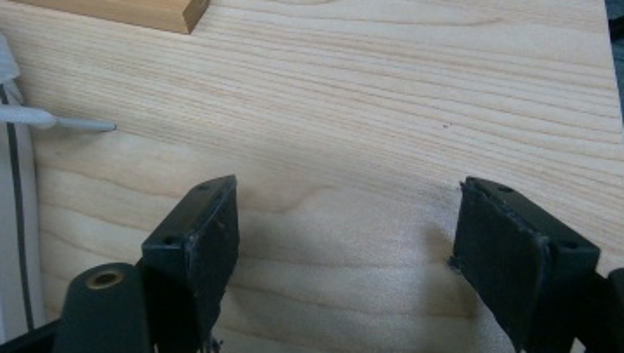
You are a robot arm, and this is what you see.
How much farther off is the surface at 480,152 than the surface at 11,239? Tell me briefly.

Depth difference is 2.8 centimetres.

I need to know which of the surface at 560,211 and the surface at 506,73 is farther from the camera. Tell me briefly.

The surface at 506,73 lies farther out.

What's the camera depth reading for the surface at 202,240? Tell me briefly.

Its depth is about 6.9 centimetres.

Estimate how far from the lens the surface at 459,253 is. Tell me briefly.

Approximately 10.1 centimetres.

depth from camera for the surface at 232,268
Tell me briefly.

9.9 centimetres from the camera.

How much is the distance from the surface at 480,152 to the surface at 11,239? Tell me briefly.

Roughly 13.7 centimetres in a straight line.

